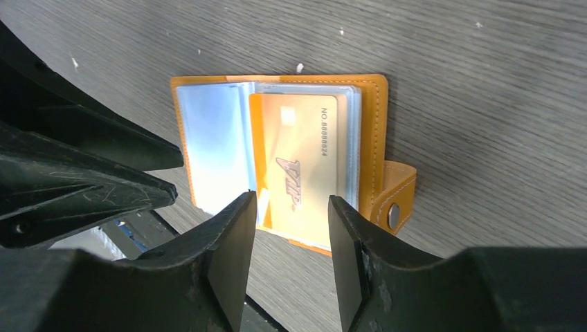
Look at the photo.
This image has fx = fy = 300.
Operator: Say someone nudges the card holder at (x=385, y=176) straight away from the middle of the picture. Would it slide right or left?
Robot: right
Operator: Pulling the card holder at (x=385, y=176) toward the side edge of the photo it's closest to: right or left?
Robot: right
